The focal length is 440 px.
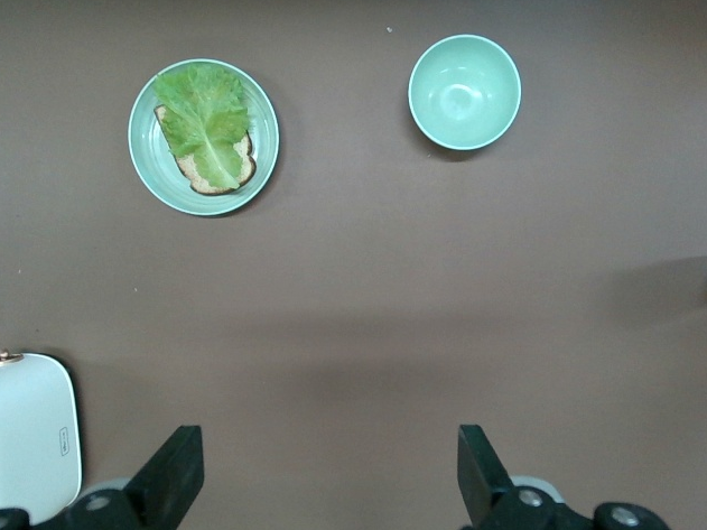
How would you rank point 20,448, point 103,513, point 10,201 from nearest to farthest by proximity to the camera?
1. point 103,513
2. point 20,448
3. point 10,201

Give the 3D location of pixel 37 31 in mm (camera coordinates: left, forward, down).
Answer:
(424, 589, -313)

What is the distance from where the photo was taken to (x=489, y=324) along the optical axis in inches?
23.46

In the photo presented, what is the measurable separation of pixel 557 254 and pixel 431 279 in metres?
0.173

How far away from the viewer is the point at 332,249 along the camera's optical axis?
59.7 centimetres

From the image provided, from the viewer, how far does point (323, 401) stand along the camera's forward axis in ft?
2.024

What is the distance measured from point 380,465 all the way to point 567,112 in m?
0.550

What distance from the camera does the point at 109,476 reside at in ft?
2.113

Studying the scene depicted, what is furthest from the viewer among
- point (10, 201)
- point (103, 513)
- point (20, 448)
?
point (10, 201)

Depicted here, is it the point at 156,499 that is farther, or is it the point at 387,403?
the point at 387,403

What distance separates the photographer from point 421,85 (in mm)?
542

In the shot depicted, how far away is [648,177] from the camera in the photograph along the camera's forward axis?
1.867 feet

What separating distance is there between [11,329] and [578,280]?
80.8 centimetres

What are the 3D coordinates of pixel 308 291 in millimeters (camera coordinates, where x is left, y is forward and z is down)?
(62, 604, 37)

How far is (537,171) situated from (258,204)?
0.378 m

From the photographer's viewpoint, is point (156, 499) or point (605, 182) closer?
point (156, 499)

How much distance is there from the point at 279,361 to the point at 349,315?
0.391ft

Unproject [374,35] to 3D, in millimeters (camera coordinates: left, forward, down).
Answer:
(-28, 570, -301)

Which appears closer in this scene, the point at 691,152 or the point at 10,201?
the point at 691,152

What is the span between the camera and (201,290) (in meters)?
0.611

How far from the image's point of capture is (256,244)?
0.601 metres

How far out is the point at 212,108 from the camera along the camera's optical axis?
1.808ft

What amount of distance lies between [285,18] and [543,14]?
0.337 m
